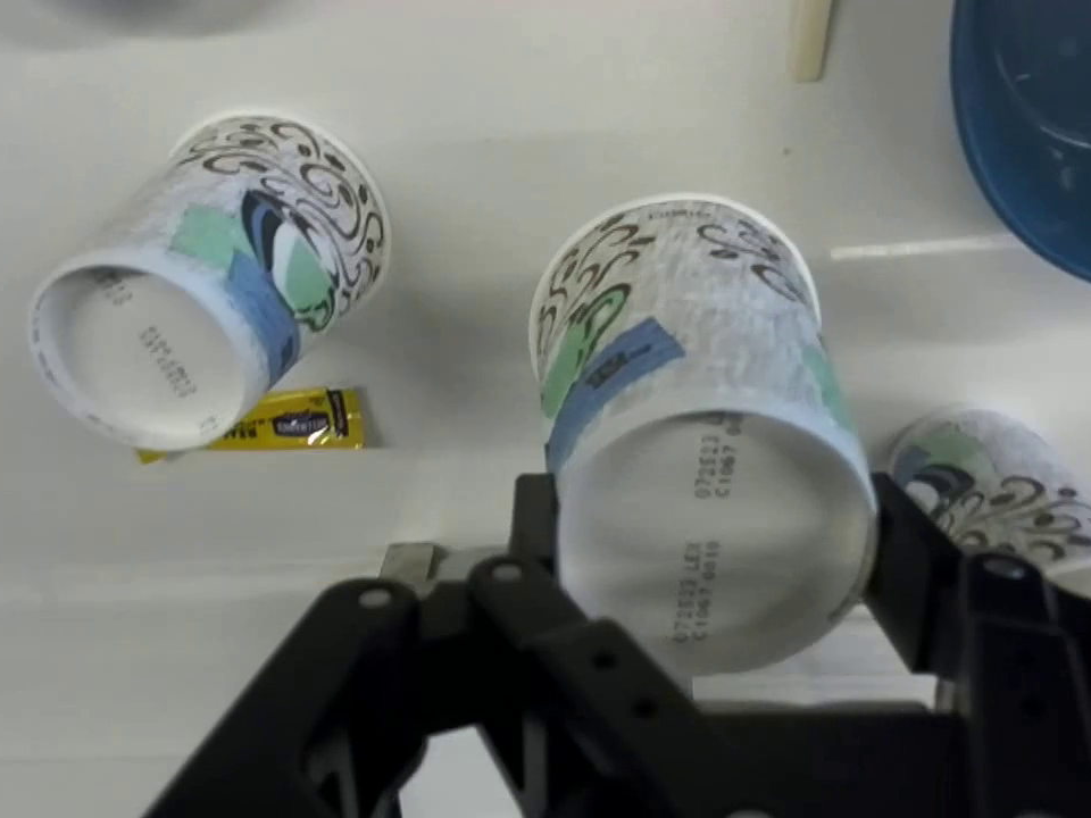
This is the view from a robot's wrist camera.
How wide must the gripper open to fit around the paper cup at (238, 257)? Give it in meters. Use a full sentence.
The true width of the paper cup at (238, 257) is 0.064 meters.
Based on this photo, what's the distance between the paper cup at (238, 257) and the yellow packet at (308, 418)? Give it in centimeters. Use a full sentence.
The paper cup at (238, 257) and the yellow packet at (308, 418) are 14.0 centimeters apart.
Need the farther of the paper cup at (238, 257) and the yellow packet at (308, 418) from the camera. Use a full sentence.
Between the paper cup at (238, 257) and the yellow packet at (308, 418), the object deeper in the scene is the yellow packet.
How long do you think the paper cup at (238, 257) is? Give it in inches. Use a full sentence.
From one end to the other, the paper cup at (238, 257) is roughly 5.2 inches.
